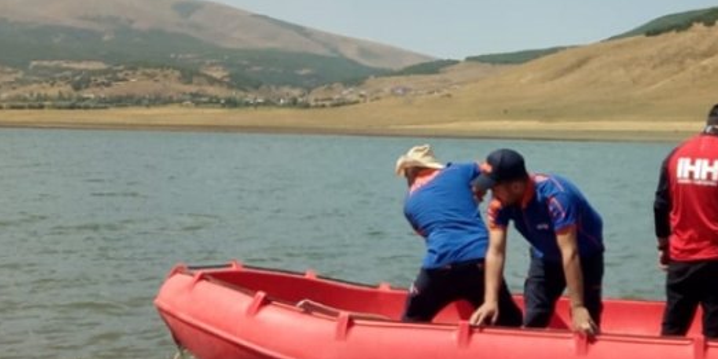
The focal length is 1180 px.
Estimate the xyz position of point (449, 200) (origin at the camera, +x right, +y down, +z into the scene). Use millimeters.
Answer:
(655, 152, 8558)

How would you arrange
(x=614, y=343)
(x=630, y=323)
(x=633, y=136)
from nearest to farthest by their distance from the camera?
(x=614, y=343) → (x=630, y=323) → (x=633, y=136)

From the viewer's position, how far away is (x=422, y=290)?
860 cm

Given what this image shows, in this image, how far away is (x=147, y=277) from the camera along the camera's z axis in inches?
604

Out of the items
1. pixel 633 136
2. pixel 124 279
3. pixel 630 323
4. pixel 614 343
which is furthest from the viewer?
pixel 633 136

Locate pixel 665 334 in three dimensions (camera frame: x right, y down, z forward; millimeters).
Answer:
(2140, 1101, 8064)

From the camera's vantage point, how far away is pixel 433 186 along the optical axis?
8694mm

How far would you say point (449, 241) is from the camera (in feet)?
27.9

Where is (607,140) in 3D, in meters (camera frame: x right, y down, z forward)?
(15.44, -2.40, 72.21)

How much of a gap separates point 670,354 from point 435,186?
7.00 feet

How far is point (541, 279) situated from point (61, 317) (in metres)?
5.97

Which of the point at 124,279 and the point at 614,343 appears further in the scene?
the point at 124,279

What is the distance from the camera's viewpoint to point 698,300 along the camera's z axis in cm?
782

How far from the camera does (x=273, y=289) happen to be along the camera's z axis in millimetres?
10388

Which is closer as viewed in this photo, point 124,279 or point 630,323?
point 630,323

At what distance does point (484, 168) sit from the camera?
7.97 meters

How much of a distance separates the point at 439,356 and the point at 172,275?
108 inches

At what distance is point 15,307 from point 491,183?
707 cm

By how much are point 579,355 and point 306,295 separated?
10.9ft

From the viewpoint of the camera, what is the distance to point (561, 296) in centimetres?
937

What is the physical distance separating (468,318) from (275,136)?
70.7m

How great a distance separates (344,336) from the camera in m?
8.28
